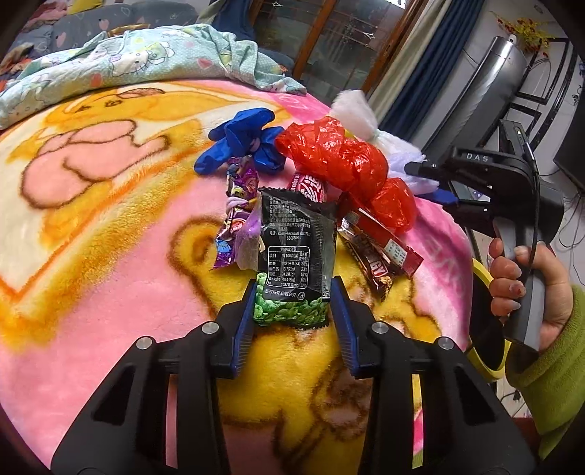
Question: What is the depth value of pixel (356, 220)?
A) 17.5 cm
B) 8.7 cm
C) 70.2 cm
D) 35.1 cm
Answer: A

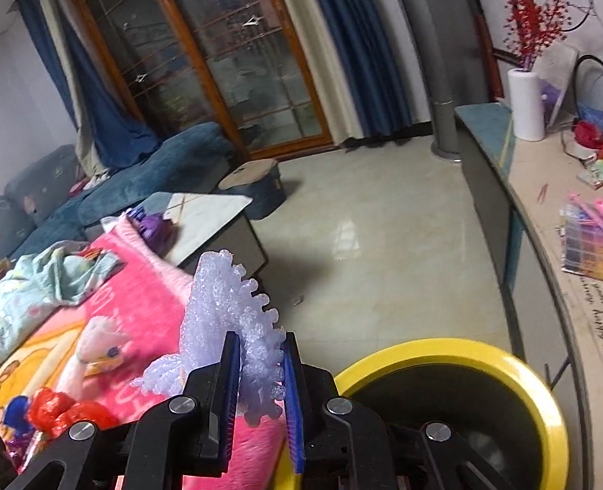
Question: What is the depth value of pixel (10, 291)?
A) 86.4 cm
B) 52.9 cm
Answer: B

